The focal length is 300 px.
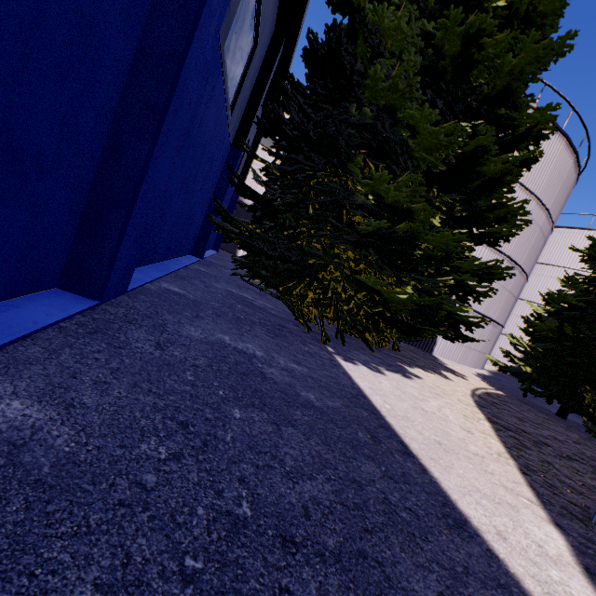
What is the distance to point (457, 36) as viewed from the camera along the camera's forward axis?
581 cm

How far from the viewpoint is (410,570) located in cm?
183

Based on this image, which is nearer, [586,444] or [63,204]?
[63,204]

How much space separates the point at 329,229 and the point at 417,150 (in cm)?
244

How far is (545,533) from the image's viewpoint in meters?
2.87

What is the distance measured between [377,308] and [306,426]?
157 inches

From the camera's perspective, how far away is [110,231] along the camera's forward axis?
3.69 metres

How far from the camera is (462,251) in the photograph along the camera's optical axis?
6906 millimetres

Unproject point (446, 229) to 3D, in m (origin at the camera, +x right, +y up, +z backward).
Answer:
(3.79, 1.75, -7.60)

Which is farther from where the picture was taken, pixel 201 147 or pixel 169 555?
pixel 201 147

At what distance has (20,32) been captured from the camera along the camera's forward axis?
2025mm

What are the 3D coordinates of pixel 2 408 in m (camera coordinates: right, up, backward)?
(-1.75, -0.65, -1.76)

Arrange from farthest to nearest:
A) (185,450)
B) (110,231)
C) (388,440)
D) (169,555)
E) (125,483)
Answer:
(110,231) → (388,440) → (185,450) → (125,483) → (169,555)

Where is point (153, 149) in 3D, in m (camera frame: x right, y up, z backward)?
(-1.77, 1.82, -3.64)

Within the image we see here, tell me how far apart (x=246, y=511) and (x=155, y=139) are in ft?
13.0

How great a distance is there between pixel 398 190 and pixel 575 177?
17.3 metres

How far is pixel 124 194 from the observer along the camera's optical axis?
3.64 metres

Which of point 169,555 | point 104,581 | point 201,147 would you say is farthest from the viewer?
point 201,147

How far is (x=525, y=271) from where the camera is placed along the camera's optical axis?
16.3 m

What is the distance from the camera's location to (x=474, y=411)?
661cm

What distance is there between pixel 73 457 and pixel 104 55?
357 centimetres

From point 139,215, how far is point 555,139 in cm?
1858

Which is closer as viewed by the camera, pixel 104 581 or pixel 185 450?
pixel 104 581
